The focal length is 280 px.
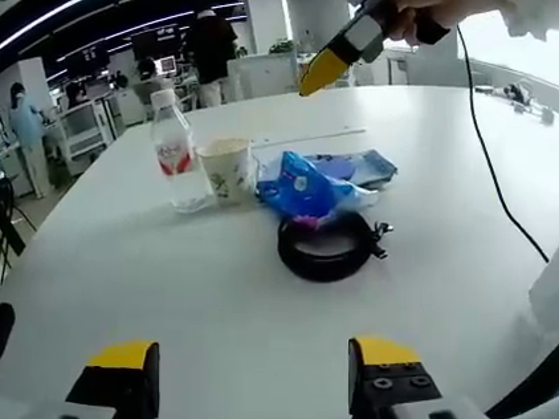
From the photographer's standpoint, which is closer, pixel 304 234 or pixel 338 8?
pixel 304 234

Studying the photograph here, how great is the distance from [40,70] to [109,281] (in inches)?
232.56

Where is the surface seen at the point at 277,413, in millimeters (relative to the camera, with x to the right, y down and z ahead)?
(2, 141, 157)

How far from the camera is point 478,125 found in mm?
641

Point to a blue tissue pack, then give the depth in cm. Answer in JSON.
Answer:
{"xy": [300, 187], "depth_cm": 35.2}

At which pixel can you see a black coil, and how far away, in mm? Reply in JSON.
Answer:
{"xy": [325, 245], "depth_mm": 297}

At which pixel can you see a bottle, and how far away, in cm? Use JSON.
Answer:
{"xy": [172, 153], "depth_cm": 34.1}

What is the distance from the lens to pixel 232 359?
0.198 metres

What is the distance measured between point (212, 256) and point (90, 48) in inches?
145.41

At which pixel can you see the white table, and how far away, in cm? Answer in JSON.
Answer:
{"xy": [219, 302], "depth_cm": 25.0}

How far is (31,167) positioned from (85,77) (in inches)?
52.48

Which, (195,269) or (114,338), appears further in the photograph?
(195,269)

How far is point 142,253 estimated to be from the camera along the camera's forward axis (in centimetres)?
32.2

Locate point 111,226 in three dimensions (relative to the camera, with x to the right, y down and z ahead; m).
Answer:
(-0.265, 0.025, 0.386)

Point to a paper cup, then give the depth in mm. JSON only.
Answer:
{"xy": [227, 169], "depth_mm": 363}

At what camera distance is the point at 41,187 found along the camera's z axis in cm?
256.6

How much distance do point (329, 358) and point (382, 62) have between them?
3.901 meters

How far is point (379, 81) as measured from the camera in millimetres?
3285

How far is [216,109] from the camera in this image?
1021 mm

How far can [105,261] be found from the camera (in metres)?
0.314

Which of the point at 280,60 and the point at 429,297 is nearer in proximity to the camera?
the point at 429,297

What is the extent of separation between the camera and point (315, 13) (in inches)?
177.05
